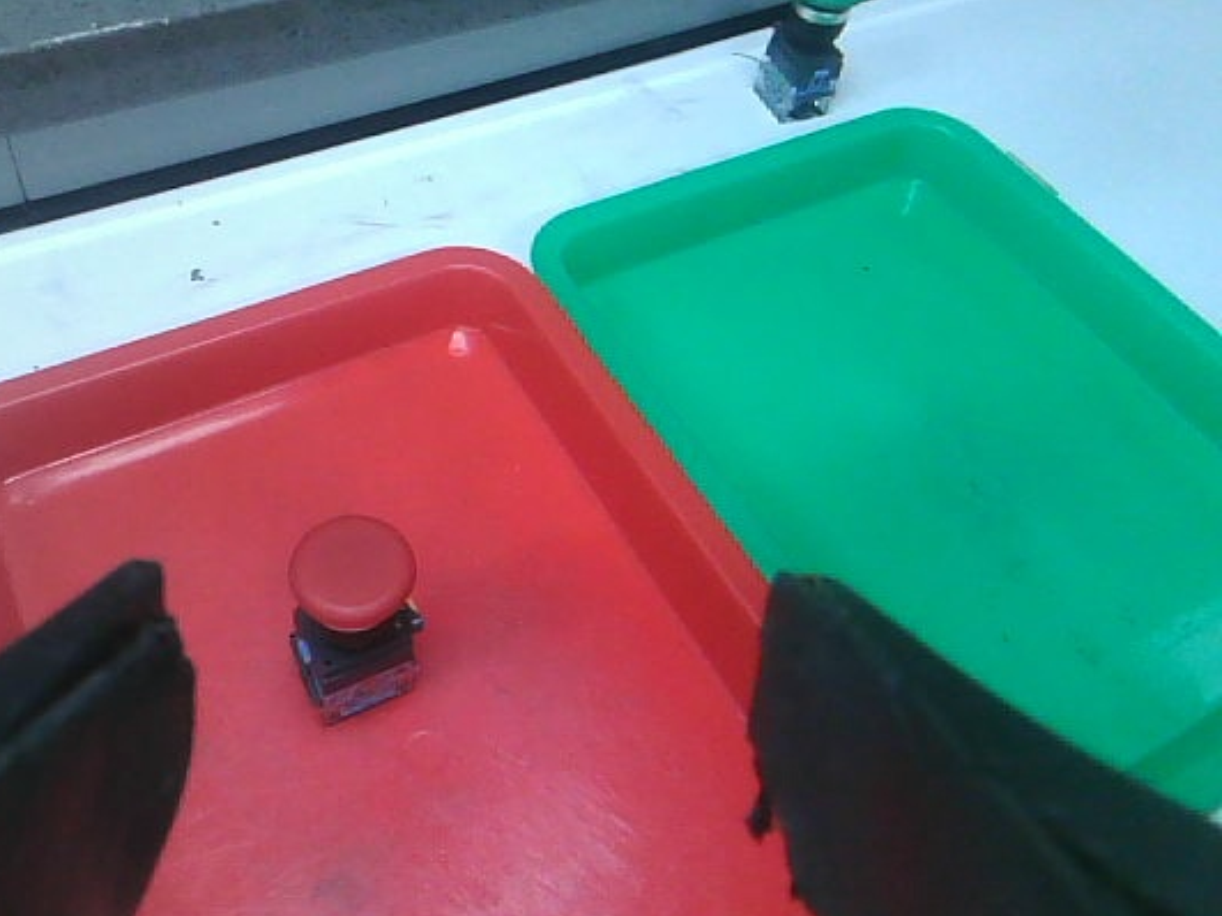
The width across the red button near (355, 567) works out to 4 cm.
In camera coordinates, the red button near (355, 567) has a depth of 34 cm.
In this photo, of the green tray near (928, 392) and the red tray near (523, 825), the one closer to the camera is the red tray.
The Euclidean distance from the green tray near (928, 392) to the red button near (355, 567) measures 29 cm.
